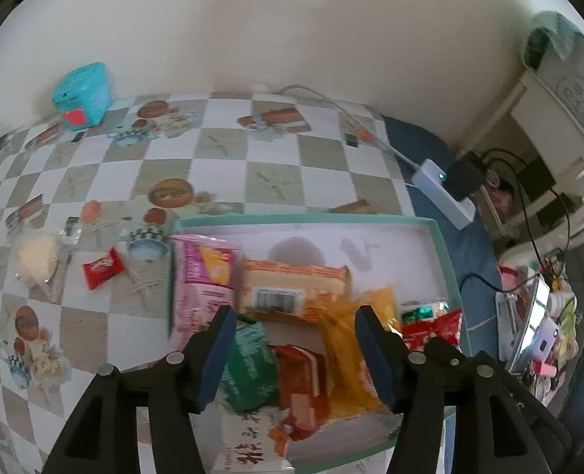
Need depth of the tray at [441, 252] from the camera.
0.26 meters.
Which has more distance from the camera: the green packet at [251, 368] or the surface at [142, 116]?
My answer is the surface at [142, 116].
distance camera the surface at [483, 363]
It's 0.06 meters away.
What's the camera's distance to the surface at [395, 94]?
The depth is 0.37 meters.
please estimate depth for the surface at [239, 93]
Estimated at 0.34 meters.
